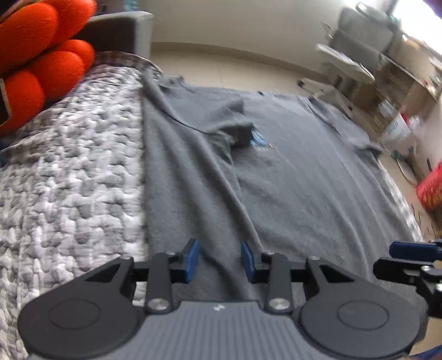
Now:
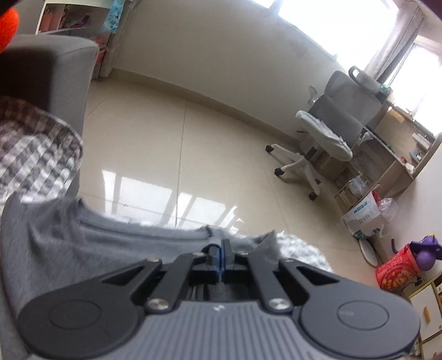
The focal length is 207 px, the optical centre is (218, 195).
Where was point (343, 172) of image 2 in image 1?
[373, 101]
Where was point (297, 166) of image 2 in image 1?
[329, 96]
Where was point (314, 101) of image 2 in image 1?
[330, 36]
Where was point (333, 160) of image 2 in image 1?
[362, 90]
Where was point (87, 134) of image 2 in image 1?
hidden
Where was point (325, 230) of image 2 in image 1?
hidden
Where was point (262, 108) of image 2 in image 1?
[286, 51]
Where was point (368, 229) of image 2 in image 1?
[403, 147]
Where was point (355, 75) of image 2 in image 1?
[362, 9]
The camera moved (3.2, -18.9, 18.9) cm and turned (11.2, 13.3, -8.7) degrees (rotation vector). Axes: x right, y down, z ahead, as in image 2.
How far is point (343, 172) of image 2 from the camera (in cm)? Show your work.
Same point in image 1: (373, 101)
Lens distortion: too large to triangulate
Depth by eye ≈ 201.6 cm
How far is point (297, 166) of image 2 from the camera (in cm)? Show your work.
Same point in image 1: (329, 96)
Lens distortion: too large to triangulate
Depth by eye ≈ 153.2 cm
